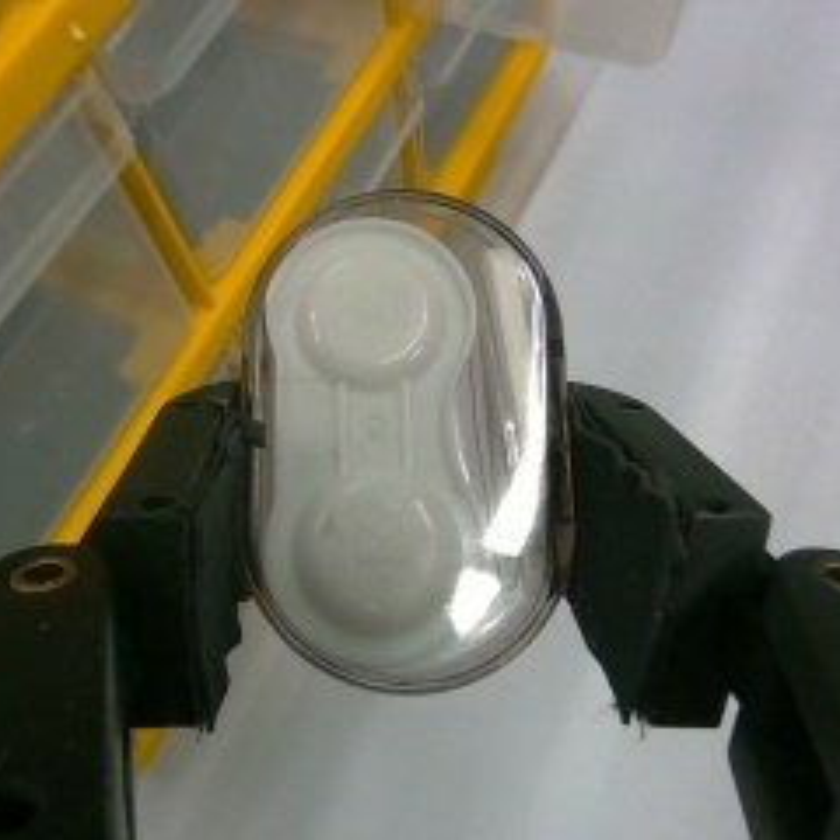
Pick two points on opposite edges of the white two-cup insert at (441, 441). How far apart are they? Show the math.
Real span ≈ 3.5 cm
Opposite edges: (257, 441), (561, 441)
Span in the image = 561 - 257 = 304 px
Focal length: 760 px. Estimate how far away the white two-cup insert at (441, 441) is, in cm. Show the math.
Distance from the camera = focal length × real span / span in the image = 760 × 3.5 / 304 = 8.8 cm
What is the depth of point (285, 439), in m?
0.085
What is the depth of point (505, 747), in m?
0.261
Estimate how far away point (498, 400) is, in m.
0.086
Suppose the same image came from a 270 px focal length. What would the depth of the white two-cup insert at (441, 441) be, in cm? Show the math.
Distance from the camera = focal length × real span / span in the image = 270 × 3.5 / 304 = 3.1 cm
